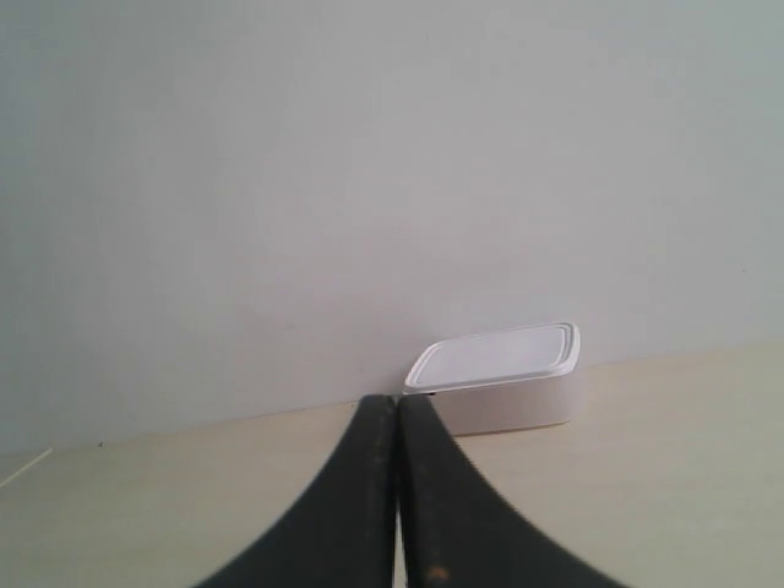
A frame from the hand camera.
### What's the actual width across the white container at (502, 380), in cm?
about 18.6 centimetres

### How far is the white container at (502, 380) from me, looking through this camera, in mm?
about 627 millimetres

